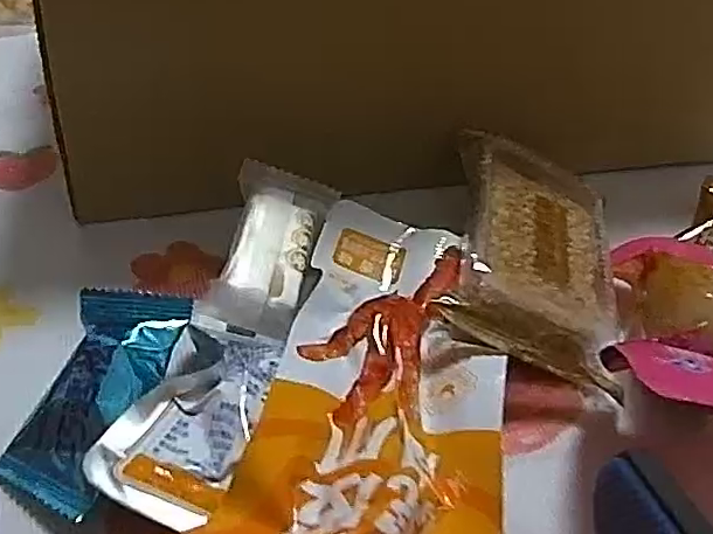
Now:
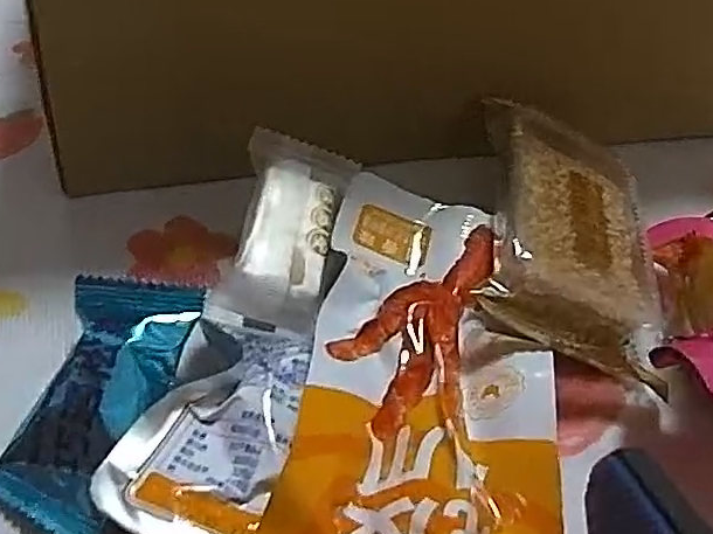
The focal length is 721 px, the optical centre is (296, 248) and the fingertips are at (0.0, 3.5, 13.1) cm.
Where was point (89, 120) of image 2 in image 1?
[100, 156]
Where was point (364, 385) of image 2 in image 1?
[331, 382]
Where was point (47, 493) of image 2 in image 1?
[47, 474]
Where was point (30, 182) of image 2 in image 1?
[47, 211]
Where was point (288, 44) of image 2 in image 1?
[276, 86]
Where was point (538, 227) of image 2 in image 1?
[499, 245]
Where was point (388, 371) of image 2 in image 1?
[354, 371]
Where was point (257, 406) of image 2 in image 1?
[234, 398]
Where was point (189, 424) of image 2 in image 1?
[174, 415]
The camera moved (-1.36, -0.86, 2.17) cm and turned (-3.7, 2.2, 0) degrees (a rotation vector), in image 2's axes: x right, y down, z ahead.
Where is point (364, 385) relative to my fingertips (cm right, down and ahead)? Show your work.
In image 1: (331, 382)
Lens distortion: small
Corrected for the turn = (331, 382) rotated by (3.7, -2.2, 0) degrees = (303, 334)
Shift in x = 303 - 364 = -61 px
Pixels from centre = 303 - 296 = 7 px
Depth = (focal length · move right - pixels from centre · move ahead) / shift = (721 · (-1.36) - 7 · 2.17) / (-61) = (-980.56 - 15.19) / (-61) = -995.75 / (-61) = 16.3 cm
Right of the camera = (x - centre x) · depth / focal length = (364 - 296) · 16.3 / 721 = 1.5 cm
Down from the camera = (y - centre y) · depth / focal length = (385 - 248) · 16.3 / 721 = 3.1 cm
Offset = (right, down, depth) - fingertips = (1.5, 3.1, 16.3) - (0.0, 3.5, 13.1) = (1.5, -0.4, 3.2) cm
Would closing now pinch that exact spot? no
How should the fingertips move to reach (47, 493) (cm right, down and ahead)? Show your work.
In image 1: (47, 474)
Lens distortion: large, but it mostly cancels out here
Corrected for the turn = (47, 474) rotated by (3.7, -2.2, 0) degrees = (20, 427)
Shift in y = 427 - 493 = -66 px
Pixels from centre = 427 - 248 = 179 px
Depth = (focal length · move down - pixels from centre · move ahead) / shift = (721 · (-0.86) - 179 · 2.17) / (-66) = (-620.06 - 388.43) / (-66) = -1008.49 / (-66) = 15.3 cm
Right of the camera ≈ -5.8 cm
Down from the camera ≈ 5.7 cm
Offset = (right, down, depth) - fingertips = (-5.8, 5.7, 15.3) - (0.0, 3.5, 13.1) = (-5.8, 2.2, 2.2) cm
Would closing now pinch that exact spot? no
